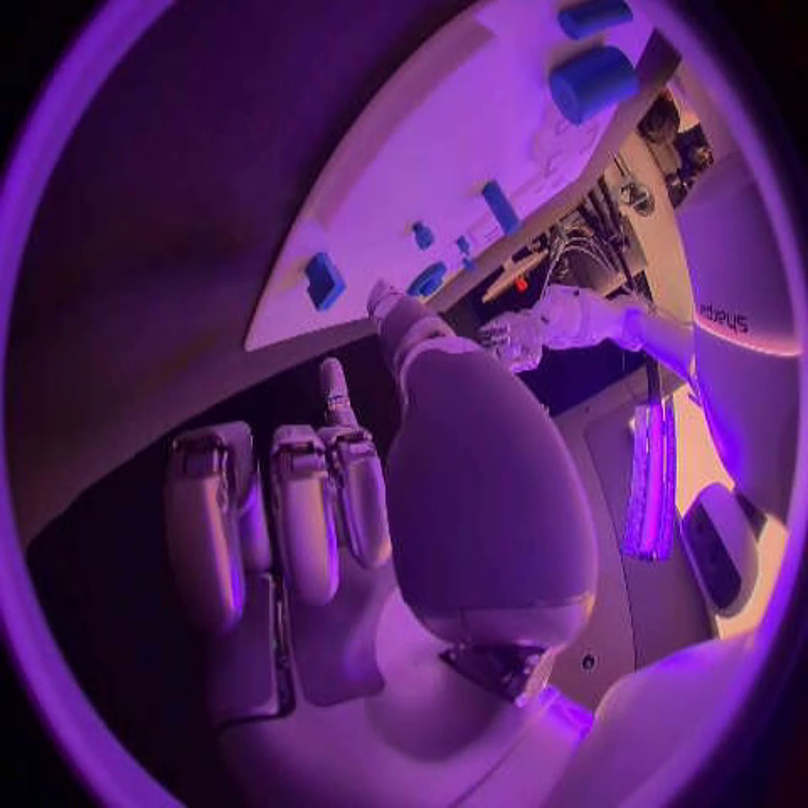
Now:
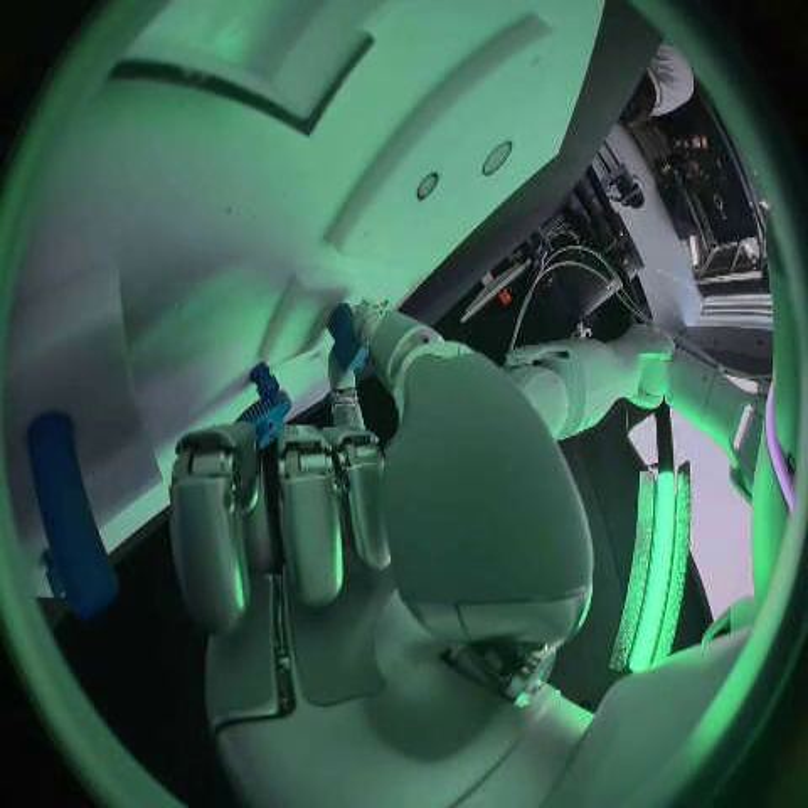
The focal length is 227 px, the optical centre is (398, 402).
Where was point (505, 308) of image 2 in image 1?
[522, 294]
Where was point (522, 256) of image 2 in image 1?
[540, 246]
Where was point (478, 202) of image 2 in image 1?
[543, 197]
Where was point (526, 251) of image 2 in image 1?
[544, 242]
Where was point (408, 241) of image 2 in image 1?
[521, 206]
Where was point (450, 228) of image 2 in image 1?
[530, 206]
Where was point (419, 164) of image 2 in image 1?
[540, 182]
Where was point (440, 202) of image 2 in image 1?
[535, 195]
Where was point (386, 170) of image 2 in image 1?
[534, 182]
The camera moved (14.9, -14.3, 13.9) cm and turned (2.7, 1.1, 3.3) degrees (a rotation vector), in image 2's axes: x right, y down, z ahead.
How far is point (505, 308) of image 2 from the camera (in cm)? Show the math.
In image 1: (522, 294)
Lens distortion: too large to triangulate
Depth by eye ≈ 200.9 cm
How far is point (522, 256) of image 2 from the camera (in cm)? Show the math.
In image 1: (540, 246)
Lens distortion: too large to triangulate
Depth by eye ≈ 124.1 cm
